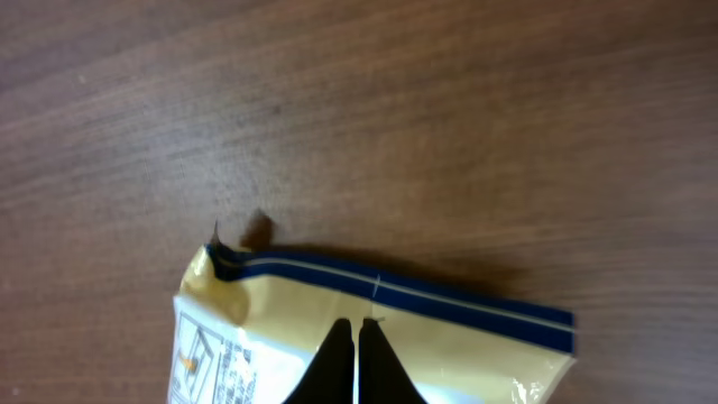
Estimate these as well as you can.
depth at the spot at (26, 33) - 15.7 cm
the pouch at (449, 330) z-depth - 12.2 cm
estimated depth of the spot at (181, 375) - 15.1 cm
